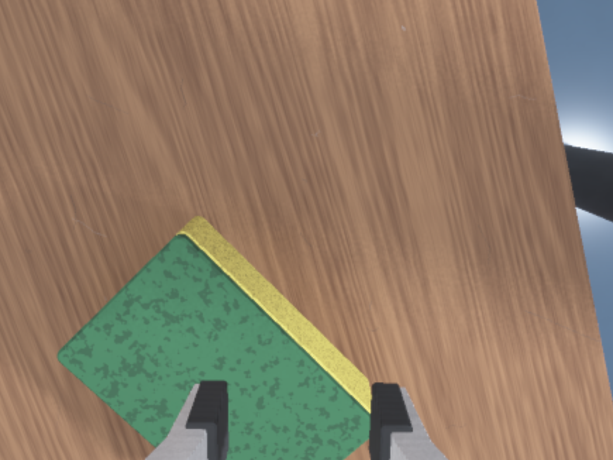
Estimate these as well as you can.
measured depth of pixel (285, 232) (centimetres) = 24.6
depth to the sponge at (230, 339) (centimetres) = 21.5
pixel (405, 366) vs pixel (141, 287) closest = pixel (141, 287)
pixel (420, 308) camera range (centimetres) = 25.2
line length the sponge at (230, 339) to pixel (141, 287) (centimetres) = 3.8
